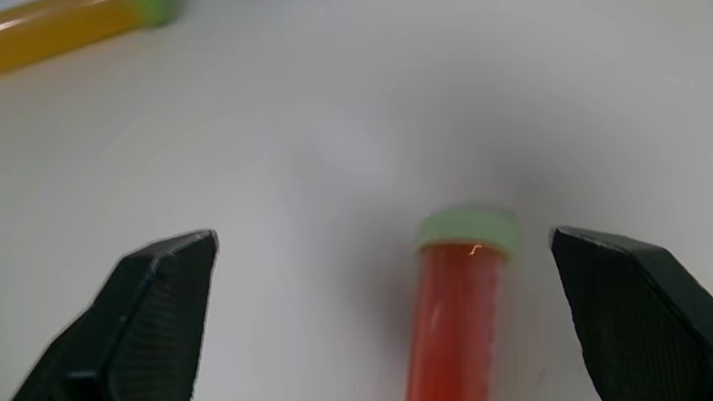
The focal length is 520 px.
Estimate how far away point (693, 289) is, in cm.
6.9
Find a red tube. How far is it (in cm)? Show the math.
Position in the image: (467, 245)
Endpoints: (415, 331), (492, 341)
Apparent span = √((492 − 415)² + (341 − 331)²) = 78 px
Actual span ≈ 2.5 cm
Distance from the camera = focal length × actual span ÷ apparent span = 520 × 2.5 ÷ 78 = 16.7 cm
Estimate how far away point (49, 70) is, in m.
0.231
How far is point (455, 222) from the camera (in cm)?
17.8
